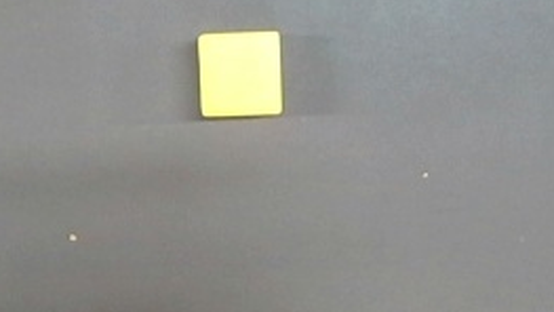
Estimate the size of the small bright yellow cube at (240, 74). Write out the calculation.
Physical size ≈ 5.1 cm
Endpoints: (240, 32), (240, 117)
Size in the image = 117 − 32 = 85 px
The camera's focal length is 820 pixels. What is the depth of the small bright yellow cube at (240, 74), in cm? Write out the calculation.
Distance from the camera = focal length × physical size ÷ size in the image = 820 × 5.1 ÷ 85 = 49.2 cm
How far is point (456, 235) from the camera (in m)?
0.562
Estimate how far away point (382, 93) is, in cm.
54.0
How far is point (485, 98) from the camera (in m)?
0.539
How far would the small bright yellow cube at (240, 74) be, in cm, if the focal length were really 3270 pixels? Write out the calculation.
Distance from the camera = focal length × physical size ÷ size in the image = 3270 × 5.1 ÷ 85 = 196.2 cm
